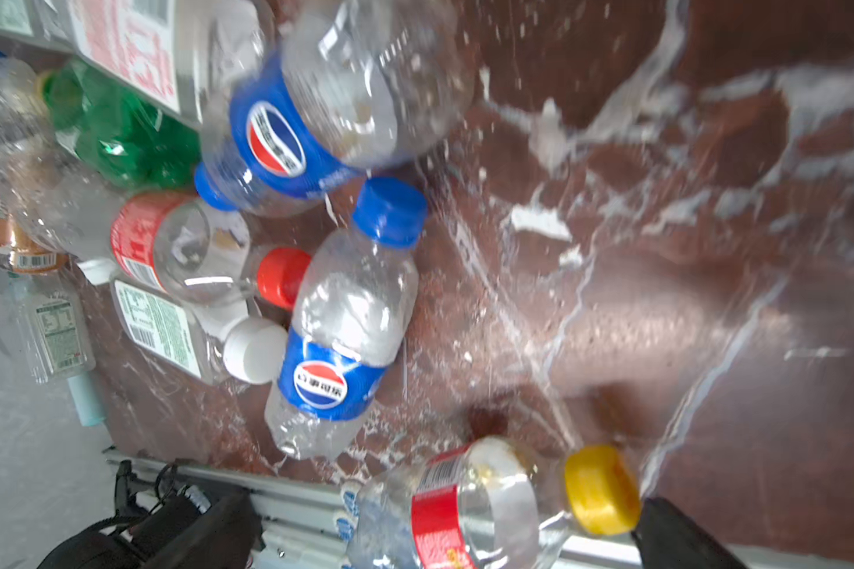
**Question:** If you swept your eyes up from the bottom edge of the picture, which of the green bottle at (134, 143) or the white cap at (254, 347) would you come to first?
**Answer:** the white cap

**Question:** In which direction, rightward or leftward from the camera, would a sideways sweep of the yellow cap at (603, 492) bring it into contact with the white cap at (254, 347)?
**Answer:** leftward

**Question:** Horizontally in the camera view, the space between the green bottle at (134, 143) and the yellow cap at (603, 492) lies on which side of the green bottle at (134, 143), right or left?
**Answer:** right

**Question:** In a camera frame with z pointing forward, is the z-offset from the green bottle at (134, 143) to the yellow cap at (603, 492) negative or positive?
**Answer:** negative

**Question:** From the camera's point of view, which way should the gripper move to reach the green bottle at (134, 143), left or right?
**Answer:** left

